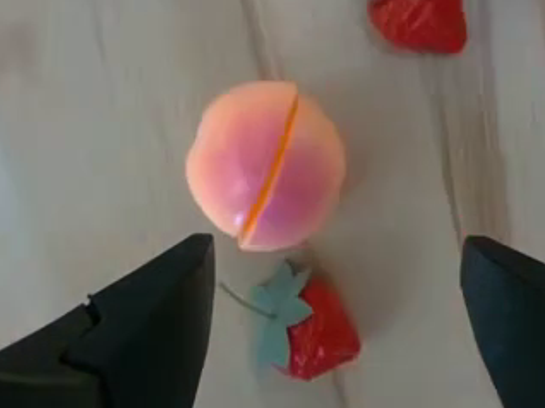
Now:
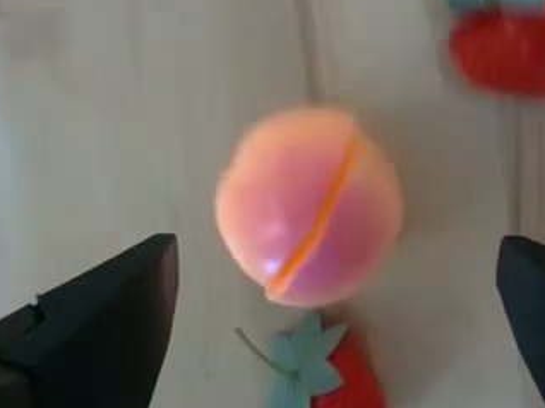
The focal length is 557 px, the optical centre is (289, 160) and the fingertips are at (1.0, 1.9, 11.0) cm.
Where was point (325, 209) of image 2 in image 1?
[276, 162]
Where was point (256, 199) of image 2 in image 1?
[220, 164]
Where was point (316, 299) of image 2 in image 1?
[280, 242]
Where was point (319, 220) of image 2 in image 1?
[272, 172]
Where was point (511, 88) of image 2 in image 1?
[424, 48]
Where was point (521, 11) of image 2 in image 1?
out of view
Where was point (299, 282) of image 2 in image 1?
[262, 227]
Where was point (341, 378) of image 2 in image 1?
[312, 309]
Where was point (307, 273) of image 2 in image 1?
[268, 219]
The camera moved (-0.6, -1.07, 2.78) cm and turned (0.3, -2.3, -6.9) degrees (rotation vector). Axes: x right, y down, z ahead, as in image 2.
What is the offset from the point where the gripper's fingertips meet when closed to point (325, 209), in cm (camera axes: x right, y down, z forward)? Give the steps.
Same point in image 1: (276, 162)
Lens distortion: small
With the camera's turn undone = (276, 162) rotated by (-0.3, 2.3, 6.9) degrees = (298, 165)
Parallax in y = 165 - 209 = -44 px
Pixels from centre = 165 - 160 = 5 px
Depth = (focal length * move down - pixels from centre * move ahead) / parallax = (557 * (-1.07) - 5 * 2.78) / (-44) = (-595.99 - 13.9) / (-44) = -609.89 / (-44) = 13.9 cm
Right of the camera = (x - centre x) * depth / focal length = (325 - 289) * 13.9 / 557 = 0.9 cm
Down from the camera = (y - centre y) * depth / focal length = (209 - 160) * 13.9 / 557 = 1.2 cm
Offset = (right, down, depth) - fingertips = (0.9, 1.2, 13.9) - (1.0, 1.9, 11.0) = (-0.1, -0.7, 2.9) cm
If I closed now, would that point be between the fingertips? no
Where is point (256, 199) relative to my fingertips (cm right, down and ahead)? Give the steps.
Same point in image 1: (220, 164)
Lens distortion: small
With the camera's turn undone = (220, 164) rotated by (-0.3, 2.3, 6.9) degrees = (242, 160)
Parallax in y = 160 - 199 = -39 px
Pixels from centre = 160 - 160 = 0 px
Depth = (focal length * move down - pixels from centre * move ahead) / parallax = (557 * (-1.07) - 0 * 2.78) / (-39) = (-595.99 - 0) / (-39) = -595.99 / (-39) = 15.3 cm
Right of the camera = (x - centre x) * depth / focal length = (256 - 289) * 15.3 / 557 = -0.9 cm
Down from the camera = (y - centre y) * depth / focal length = (199 - 160) * 15.3 / 557 = 1.1 cm
Offset = (right, down, depth) - fingertips = (-0.9, 1.1, 15.3) - (1.0, 1.9, 11.0) = (-1.9, -0.8, 4.3) cm
If I closed now, would that point be between the fingertips? no
